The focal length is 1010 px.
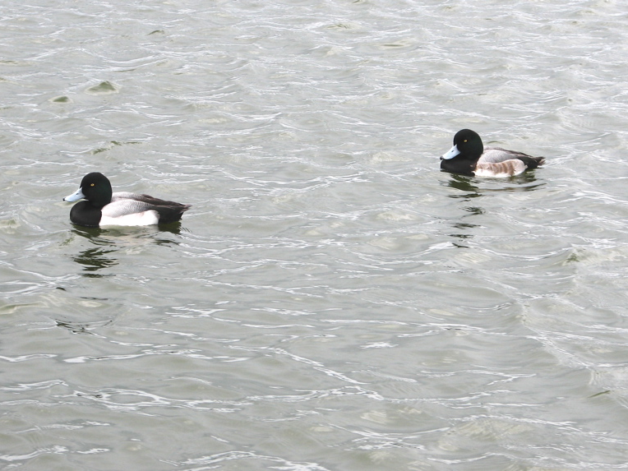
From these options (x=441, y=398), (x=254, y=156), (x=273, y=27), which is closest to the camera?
(x=441, y=398)

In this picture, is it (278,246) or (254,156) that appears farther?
(254,156)

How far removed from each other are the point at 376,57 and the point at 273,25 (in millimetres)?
3064

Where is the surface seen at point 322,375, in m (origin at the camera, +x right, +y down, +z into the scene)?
(0.08, 1.24, 8.94)

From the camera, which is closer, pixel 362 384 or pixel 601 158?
pixel 362 384

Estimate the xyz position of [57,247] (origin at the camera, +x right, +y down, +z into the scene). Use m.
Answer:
(-3.06, 0.14, 12.02)

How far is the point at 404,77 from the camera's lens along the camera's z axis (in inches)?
754

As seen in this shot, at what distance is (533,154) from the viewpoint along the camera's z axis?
15.5 m

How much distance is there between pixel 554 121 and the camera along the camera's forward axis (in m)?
16.7

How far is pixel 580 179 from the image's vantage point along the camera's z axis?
1437cm

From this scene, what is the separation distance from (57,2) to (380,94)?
32.1 ft

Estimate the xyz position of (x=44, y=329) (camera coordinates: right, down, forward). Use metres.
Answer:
(-2.61, 0.91, 9.77)

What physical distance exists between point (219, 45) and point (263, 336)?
1220 cm

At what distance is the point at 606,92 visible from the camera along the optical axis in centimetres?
1815

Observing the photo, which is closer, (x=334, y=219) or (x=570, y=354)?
(x=570, y=354)

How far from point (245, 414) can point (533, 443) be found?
2.31 metres

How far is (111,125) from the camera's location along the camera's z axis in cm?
1627

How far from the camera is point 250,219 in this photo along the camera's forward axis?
41.9 feet

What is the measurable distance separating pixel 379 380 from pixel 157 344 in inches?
84.5

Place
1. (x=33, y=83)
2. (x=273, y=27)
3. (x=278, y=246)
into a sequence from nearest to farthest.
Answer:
(x=278, y=246) < (x=33, y=83) < (x=273, y=27)

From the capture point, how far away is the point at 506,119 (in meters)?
17.0

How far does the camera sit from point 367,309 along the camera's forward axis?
1027 cm

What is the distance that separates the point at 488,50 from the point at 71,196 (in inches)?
427
